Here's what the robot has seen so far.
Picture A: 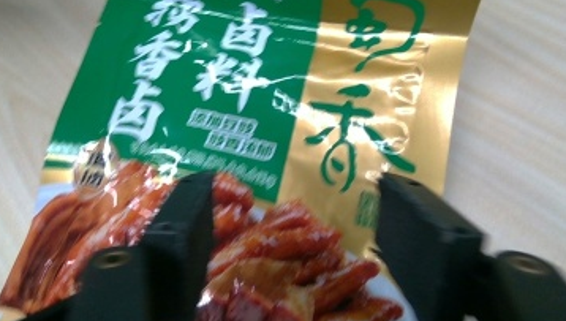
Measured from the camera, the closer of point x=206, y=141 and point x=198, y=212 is point x=198, y=212.
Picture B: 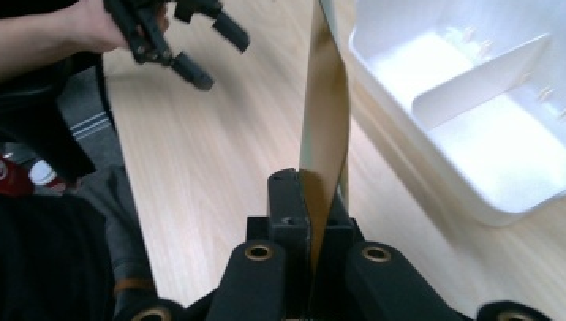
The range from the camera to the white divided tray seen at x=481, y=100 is 13 inches.
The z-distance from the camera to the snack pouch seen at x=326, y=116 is 3 inches.
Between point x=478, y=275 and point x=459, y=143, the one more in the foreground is point x=478, y=275.
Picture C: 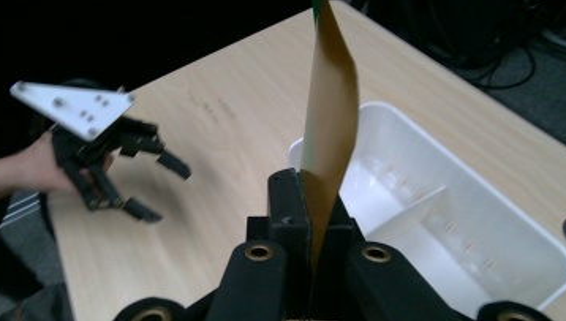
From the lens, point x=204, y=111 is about 21 inches away.
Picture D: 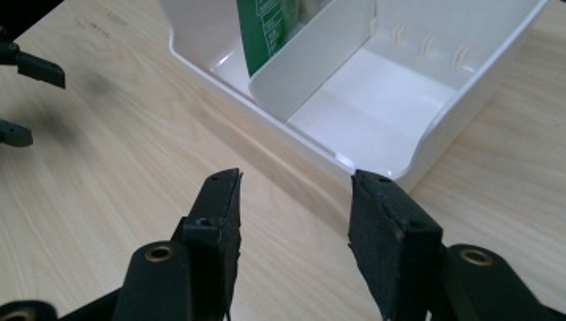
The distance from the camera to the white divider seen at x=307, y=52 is 10 inches.
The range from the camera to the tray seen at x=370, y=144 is 10 inches.
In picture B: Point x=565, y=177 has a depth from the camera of 12 inches.
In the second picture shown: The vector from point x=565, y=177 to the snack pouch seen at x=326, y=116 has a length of 12 inches.
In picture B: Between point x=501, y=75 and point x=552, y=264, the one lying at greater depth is point x=501, y=75.
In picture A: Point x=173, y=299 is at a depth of 3 inches.
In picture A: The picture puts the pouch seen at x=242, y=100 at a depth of 6 inches.
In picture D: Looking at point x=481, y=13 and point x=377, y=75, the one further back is point x=377, y=75.
